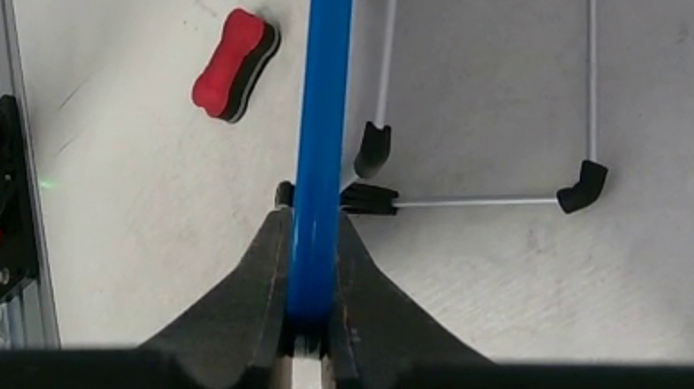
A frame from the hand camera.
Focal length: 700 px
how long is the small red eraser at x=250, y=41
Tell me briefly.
around 0.071 meters
